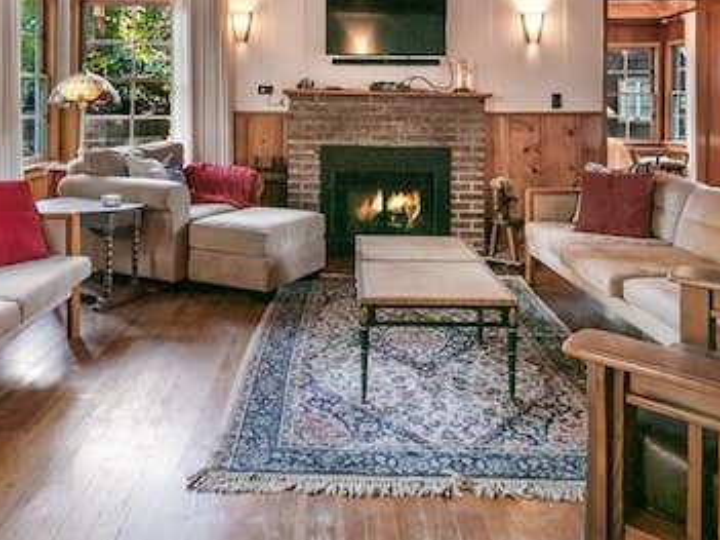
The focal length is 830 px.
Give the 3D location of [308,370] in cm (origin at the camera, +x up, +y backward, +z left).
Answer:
(-45, -371, 23)

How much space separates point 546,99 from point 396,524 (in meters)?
5.27

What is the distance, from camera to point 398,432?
2983 mm

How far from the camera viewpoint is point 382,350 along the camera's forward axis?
159 inches

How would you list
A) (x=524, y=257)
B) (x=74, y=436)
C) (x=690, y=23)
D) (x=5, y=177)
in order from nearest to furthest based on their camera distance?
(x=74, y=436) → (x=5, y=177) → (x=524, y=257) → (x=690, y=23)

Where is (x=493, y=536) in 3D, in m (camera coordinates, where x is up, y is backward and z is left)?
(-0.71, -2.26, -0.36)

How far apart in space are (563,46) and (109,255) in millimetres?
4116

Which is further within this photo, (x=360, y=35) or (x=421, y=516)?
(x=360, y=35)

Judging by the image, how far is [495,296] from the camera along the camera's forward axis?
3.28 m

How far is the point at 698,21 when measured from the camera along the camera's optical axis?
22.5ft

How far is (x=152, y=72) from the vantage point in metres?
6.86

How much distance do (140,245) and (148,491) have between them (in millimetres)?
3052

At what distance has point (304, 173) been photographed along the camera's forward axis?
22.0ft

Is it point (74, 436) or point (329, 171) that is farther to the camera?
point (329, 171)

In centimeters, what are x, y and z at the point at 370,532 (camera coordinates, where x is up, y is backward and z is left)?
(-71, -226, -3)

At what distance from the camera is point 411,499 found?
246 cm

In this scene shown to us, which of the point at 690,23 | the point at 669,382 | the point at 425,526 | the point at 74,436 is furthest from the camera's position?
the point at 690,23

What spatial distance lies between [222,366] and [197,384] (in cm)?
29

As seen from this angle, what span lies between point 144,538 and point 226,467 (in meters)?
0.48

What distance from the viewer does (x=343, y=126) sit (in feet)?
21.8

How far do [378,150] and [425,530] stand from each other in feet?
15.4

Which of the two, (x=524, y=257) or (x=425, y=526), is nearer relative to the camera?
(x=425, y=526)

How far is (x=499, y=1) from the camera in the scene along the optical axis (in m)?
6.81
